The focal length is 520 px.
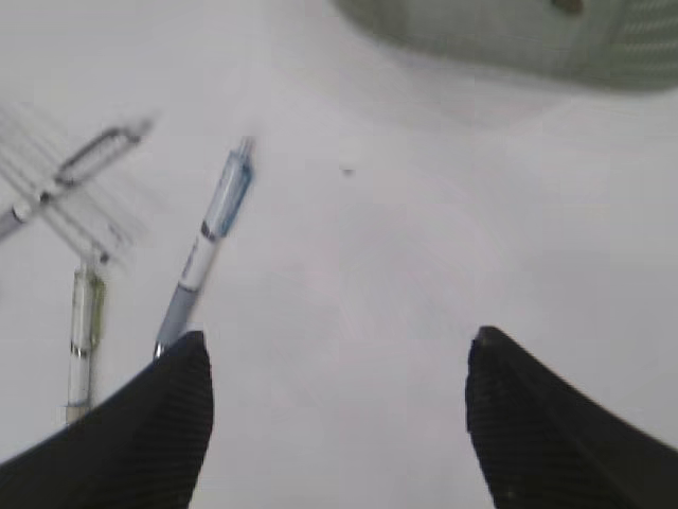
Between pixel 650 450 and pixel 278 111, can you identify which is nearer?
pixel 650 450

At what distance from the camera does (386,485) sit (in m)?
0.314

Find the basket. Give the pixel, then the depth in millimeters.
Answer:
(507, 42), 263 millimeters

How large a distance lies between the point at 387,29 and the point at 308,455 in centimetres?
24.7

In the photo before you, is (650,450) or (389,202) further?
(389,202)

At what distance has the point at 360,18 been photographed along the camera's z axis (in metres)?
0.268

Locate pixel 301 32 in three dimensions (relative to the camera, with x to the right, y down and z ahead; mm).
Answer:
(-21, -106, 272)

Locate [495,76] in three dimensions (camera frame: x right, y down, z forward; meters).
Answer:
(0.078, -0.080, 0.266)

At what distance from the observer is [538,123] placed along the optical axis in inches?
10.53

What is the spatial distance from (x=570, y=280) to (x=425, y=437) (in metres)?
0.122

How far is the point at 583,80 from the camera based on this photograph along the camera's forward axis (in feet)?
0.858

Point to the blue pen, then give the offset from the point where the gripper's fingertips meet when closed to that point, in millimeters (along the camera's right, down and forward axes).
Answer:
(211,229), offset (-70, -28, 164)

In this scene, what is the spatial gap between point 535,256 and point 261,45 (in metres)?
0.184

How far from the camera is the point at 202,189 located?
292 mm

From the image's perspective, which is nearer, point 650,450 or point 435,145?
point 650,450

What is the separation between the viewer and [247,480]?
32.4 cm

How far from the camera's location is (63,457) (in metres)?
0.071

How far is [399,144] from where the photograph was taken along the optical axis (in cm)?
27.7

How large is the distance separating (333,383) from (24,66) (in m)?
0.249
